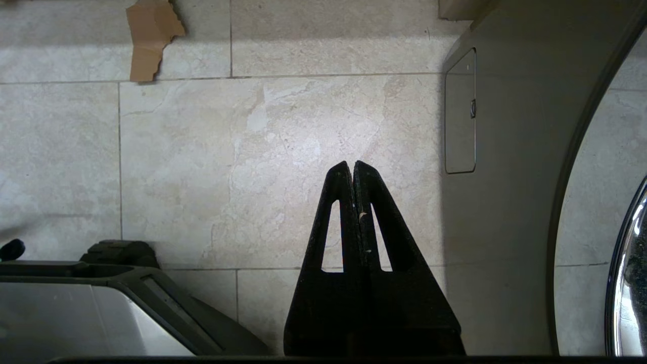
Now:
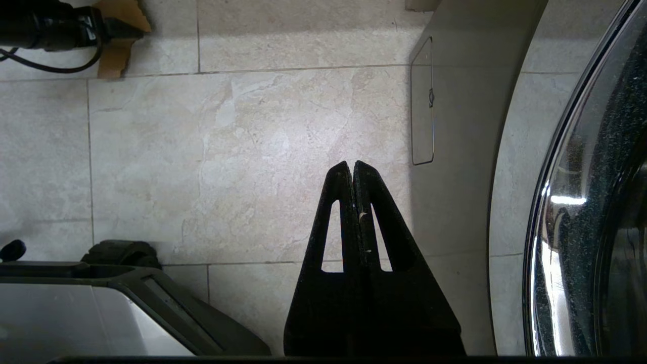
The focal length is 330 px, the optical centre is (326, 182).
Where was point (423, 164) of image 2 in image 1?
[461, 173]
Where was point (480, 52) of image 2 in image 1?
[543, 67]
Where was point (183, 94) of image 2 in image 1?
[214, 98]
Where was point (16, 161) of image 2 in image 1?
[46, 162]
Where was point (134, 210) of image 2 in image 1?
[164, 213]
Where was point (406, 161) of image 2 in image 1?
[437, 169]
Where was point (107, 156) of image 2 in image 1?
[137, 159]
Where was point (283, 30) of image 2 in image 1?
[316, 36]
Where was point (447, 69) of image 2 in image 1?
[496, 81]
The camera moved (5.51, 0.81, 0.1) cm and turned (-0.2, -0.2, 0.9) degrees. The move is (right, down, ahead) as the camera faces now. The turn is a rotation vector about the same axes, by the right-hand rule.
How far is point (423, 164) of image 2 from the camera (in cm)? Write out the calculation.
In image 1: (461, 173)
Lens distortion: small
Corrected for the turn = (461, 173) rotated by (0.2, 0.2, -0.9) degrees = (462, 170)
Shift in x = 462 - 423 = 39 px
Pixels from centre = 462 - 326 = 136 px
Depth = (focal length * move right - pixels from centre * move ahead) / shift = (330 * 5.51 - 136 * 0.1) / 39 = (1818.3 - 13.6) / 39 = 1804.7 / 39 = 46.3 cm
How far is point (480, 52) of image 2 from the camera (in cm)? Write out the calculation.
In image 1: (543, 67)
Lens distortion: small
Corrected for the turn = (543, 67) rotated by (0.2, 0.2, -0.9) degrees = (543, 62)
Shift in x = 543 - 480 = 63 px
Pixels from centre = 543 - 326 = 217 px
Depth = (focal length * move right - pixels from centre * move ahead) / shift = (330 * 5.51 - 217 * 0.1) / 63 = (1818.3 - 21.7) / 63 = 1796.6 / 63 = 28.5 cm
